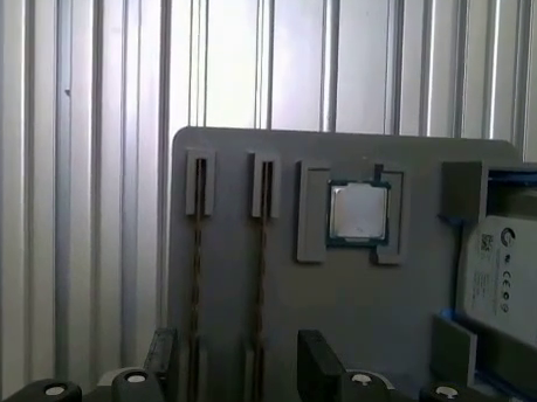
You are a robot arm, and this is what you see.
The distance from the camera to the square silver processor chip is 26.1 centimetres.
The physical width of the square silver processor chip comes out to 3.3 centimetres.
